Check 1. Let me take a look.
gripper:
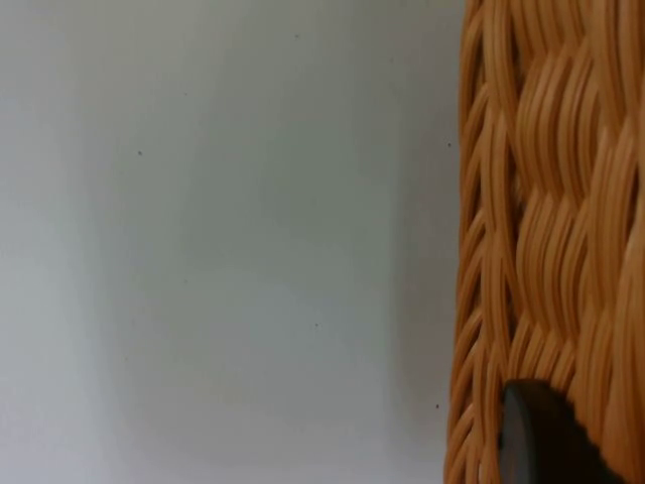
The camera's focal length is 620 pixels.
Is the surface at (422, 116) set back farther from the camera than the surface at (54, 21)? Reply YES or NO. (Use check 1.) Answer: YES
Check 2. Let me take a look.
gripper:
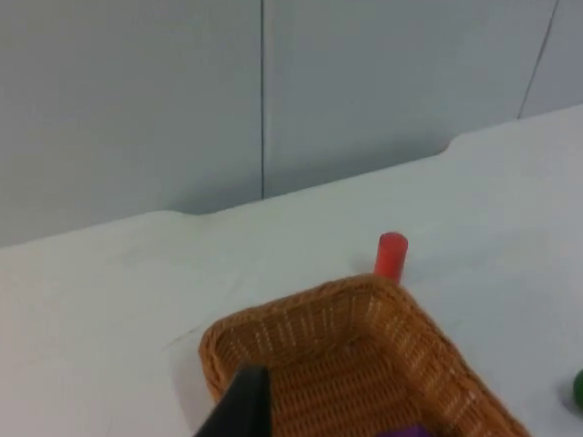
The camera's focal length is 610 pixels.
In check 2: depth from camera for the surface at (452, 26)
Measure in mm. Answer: About 767 millimeters
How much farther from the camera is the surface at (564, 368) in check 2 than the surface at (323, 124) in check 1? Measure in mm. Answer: 333 millimeters
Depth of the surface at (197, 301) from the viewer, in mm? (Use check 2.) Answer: About 638 millimeters
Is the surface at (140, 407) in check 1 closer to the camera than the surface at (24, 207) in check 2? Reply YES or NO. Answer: YES
